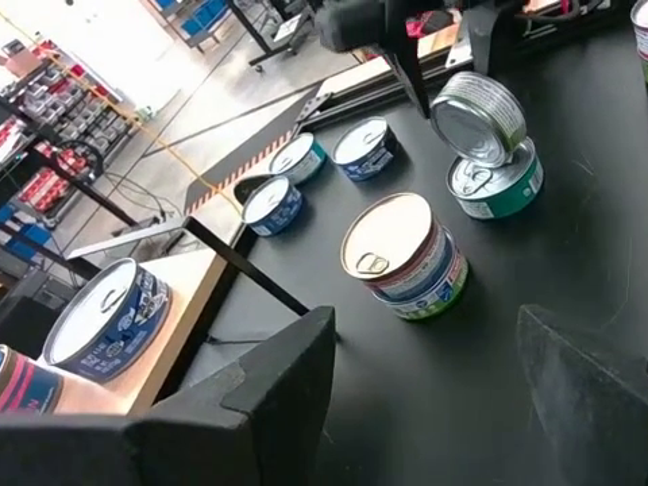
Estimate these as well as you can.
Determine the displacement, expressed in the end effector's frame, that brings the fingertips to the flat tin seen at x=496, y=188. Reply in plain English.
The fingertips will meet the flat tin seen at x=496, y=188 after a gripper-frame move of 8.3 centimeters right, 2.7 centimeters down and 28.1 centimeters forward.
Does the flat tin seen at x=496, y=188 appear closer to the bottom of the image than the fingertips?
No.
